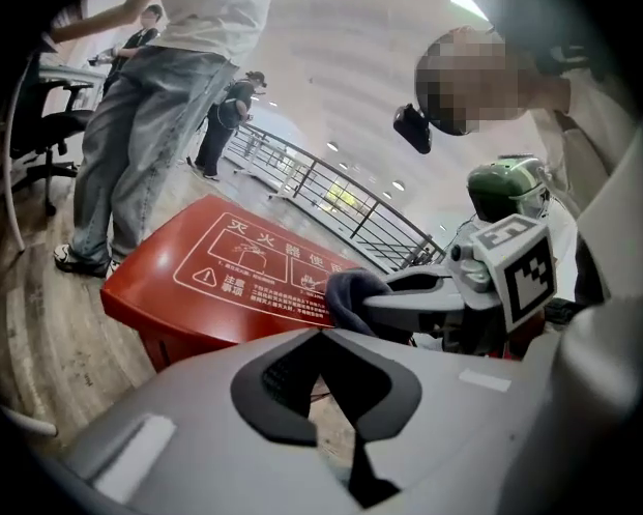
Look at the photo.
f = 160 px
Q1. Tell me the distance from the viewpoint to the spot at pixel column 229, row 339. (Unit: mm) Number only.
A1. 88

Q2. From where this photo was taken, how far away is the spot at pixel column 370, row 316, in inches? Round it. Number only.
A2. 6

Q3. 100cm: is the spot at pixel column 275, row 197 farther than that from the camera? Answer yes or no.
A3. Yes.

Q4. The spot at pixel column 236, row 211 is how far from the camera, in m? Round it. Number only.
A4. 0.20

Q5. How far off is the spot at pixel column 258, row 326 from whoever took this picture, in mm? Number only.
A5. 107

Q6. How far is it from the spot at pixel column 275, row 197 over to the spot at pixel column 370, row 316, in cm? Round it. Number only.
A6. 282

